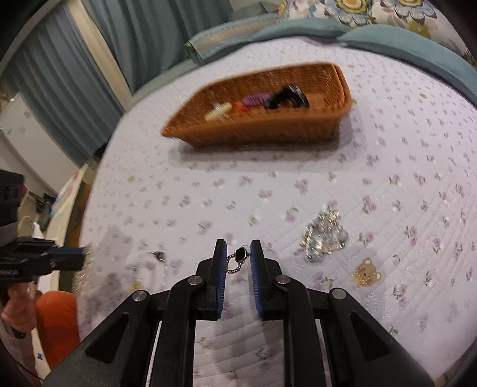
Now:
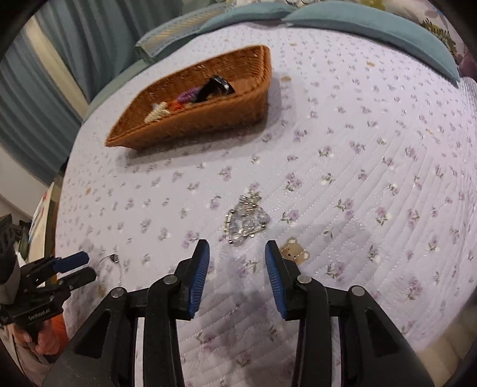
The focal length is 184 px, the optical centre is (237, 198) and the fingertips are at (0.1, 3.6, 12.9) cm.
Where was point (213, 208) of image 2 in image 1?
[289, 220]
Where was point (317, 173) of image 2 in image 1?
[388, 199]
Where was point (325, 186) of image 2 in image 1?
[395, 213]
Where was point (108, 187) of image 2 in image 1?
[157, 179]
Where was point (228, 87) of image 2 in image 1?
[304, 99]
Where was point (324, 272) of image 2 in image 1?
[391, 293]
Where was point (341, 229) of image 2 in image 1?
[406, 254]
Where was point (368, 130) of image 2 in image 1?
[428, 163]
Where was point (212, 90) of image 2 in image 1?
[284, 99]
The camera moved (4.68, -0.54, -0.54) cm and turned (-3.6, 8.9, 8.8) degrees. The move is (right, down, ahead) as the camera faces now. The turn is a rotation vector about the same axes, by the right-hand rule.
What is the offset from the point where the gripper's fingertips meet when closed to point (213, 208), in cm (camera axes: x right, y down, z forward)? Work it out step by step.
In image 1: (289, 220)
Lens distortion: small
Corrected for the turn = (289, 220) rotated by (3.6, -8.9, -8.8) degrees = (261, 202)
Parallax in x = 261 - 213 = 48 px
Pixels from centre = 261 - 237 = 24 px
Depth = (focal length * move right - pixels from centre * move ahead) / parallax = (184 * 4.68 - 24 * (-0.54)) / 48 = (861.12 - (-12.96)) / 48 = 874.08 / 48 = 18.2 cm
Right of the camera = (x - centre x) * depth / focal length = (213 - 237) * 18.2 / 184 = -2.4 cm
Down from the camera = (y - centre y) * depth / focal length = (208 - 198) * 18.2 / 184 = 1.0 cm
Offset = (right, down, depth) - fingertips = (-2.4, 1.0, 18.2) - (0.1, 3.6, 12.9) = (-2.5, -2.6, 5.3) cm
Would the fingertips close on that exact spot? no
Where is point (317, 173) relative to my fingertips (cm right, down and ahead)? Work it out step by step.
In image 1: (388, 199)
Lens distortion: too large to triangulate
Depth ~ 15.5 cm
Right of the camera ~ 7.2 cm
Down from the camera ~ -2.3 cm
Offset = (right, down, depth) - fingertips = (7.2, -2.3, 15.5) - (0.1, 3.6, 12.9) = (7.1, -5.9, 2.6) cm
Would the fingertips close on that exact spot? no
